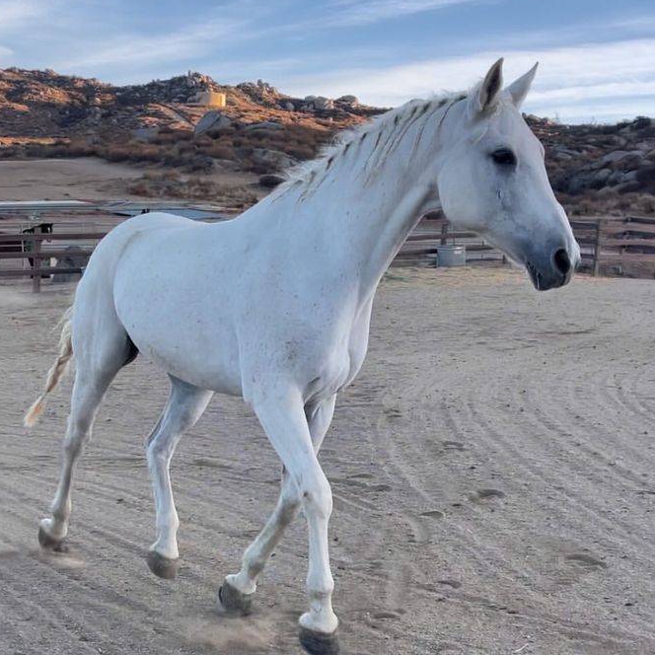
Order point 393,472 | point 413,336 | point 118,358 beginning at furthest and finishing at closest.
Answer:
point 413,336
point 393,472
point 118,358

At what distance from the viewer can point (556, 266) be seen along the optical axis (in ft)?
8.82

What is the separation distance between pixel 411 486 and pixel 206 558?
155 cm

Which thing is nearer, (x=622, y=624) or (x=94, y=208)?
(x=622, y=624)

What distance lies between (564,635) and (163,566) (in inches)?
68.4

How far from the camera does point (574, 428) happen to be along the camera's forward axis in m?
6.35

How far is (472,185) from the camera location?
285 cm

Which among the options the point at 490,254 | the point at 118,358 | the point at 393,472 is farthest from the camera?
the point at 490,254

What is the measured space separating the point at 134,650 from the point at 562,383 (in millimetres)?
5644

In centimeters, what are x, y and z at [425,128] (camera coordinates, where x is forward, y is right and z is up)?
(299, 36, 73)

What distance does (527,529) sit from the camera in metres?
4.44

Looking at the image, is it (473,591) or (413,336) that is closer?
(473,591)

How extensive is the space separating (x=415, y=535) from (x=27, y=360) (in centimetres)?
616

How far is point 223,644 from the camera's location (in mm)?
3234

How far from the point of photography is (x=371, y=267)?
3.08m

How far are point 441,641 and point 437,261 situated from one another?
53.1ft

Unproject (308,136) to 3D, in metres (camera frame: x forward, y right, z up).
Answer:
(53.42, -1.27, 12.60)

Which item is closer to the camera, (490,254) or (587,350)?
(587,350)

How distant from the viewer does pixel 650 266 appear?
1974cm

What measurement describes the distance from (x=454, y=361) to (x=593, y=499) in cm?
417

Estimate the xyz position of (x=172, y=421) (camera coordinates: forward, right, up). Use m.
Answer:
(3.96, -0.75, -0.46)

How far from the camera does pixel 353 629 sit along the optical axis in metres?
3.36

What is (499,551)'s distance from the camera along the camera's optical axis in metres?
4.16
